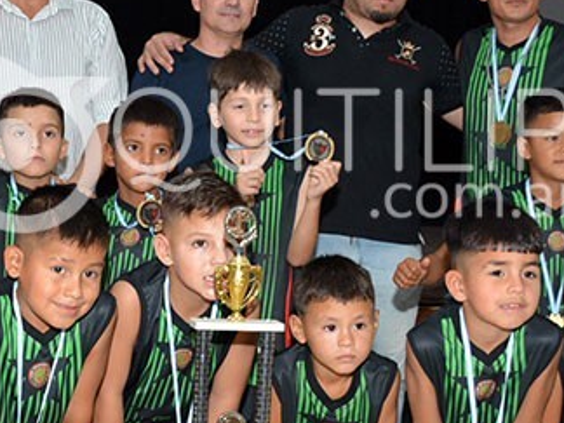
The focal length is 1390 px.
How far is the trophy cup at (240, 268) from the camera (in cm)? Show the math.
Opposite edges: (238, 205), (237, 319)
True span ≈ 23.1 cm
Span in pixels = √((238 − 237)² + (319 − 205)²) = 114 px
Distance from the camera = focal length × true span / span in pixels = 1390 × 23.1 / 114 = 281.7 cm
